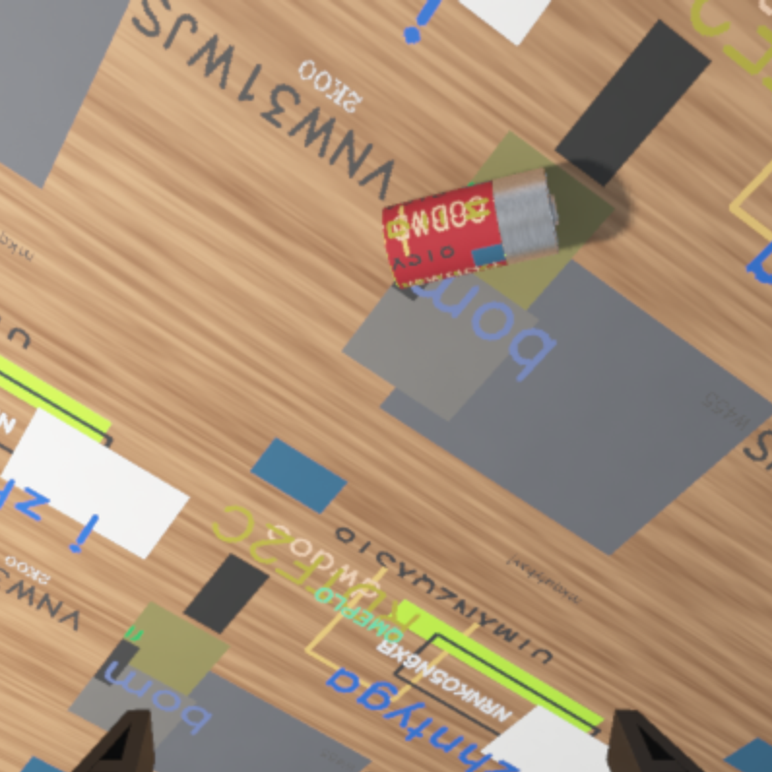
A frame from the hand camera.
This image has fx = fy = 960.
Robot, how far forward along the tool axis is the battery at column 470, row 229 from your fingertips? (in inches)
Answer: 6.9 in.
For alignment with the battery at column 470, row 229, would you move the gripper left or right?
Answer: Right.
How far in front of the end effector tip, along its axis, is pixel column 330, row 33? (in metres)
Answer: 0.201 m.
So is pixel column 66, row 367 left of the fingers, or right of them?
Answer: Left.
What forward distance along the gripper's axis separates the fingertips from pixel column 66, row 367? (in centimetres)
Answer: 23.2 cm.
